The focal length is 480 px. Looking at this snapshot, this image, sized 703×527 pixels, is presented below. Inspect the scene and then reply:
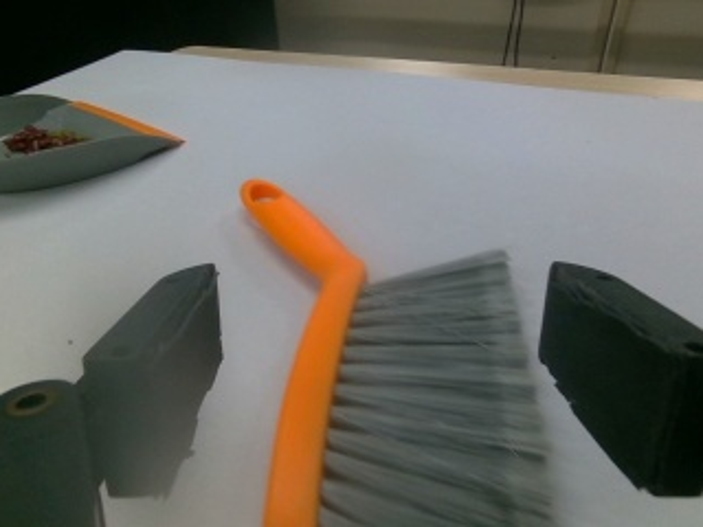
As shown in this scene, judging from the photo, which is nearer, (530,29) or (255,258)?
(255,258)

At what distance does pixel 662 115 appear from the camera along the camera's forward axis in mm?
315

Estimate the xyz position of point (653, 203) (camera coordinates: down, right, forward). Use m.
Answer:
(-0.030, 0.151, 0.241)

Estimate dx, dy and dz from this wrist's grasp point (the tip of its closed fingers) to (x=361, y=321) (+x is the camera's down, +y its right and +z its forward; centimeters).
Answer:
(1.7, -0.2, 8.0)

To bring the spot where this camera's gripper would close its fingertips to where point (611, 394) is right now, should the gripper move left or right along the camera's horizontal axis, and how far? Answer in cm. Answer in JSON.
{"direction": "right", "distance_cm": 3.7}

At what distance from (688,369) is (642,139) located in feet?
0.91

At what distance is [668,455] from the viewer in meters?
0.07

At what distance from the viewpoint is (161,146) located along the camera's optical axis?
347 mm

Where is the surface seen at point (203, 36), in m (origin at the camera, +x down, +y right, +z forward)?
(-0.569, -0.371, 1.177)

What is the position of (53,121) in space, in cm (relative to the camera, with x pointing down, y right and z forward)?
(-12.0, -25.2, 39.4)

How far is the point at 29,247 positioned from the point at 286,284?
0.16 meters

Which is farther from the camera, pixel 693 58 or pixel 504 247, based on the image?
pixel 693 58

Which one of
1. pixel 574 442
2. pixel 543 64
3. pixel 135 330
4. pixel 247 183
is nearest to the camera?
pixel 135 330

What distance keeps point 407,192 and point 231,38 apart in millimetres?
1166

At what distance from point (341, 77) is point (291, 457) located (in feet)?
1.20

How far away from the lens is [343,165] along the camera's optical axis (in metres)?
0.30

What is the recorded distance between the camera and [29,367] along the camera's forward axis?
19.1 cm

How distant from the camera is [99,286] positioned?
0.750 feet

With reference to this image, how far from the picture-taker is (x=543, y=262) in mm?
215

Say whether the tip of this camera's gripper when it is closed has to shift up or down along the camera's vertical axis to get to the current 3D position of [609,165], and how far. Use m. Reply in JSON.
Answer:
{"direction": "up", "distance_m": 0.062}

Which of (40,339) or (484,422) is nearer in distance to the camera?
(484,422)

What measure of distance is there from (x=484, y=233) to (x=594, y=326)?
0.16 metres

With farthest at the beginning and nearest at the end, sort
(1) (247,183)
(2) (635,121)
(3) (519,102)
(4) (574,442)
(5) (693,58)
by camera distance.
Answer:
1. (5) (693,58)
2. (3) (519,102)
3. (2) (635,121)
4. (1) (247,183)
5. (4) (574,442)

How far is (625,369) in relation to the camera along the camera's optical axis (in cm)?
7.5

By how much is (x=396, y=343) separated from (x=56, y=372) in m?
0.14

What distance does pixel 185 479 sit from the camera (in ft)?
0.49

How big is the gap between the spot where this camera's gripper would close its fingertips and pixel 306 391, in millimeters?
64
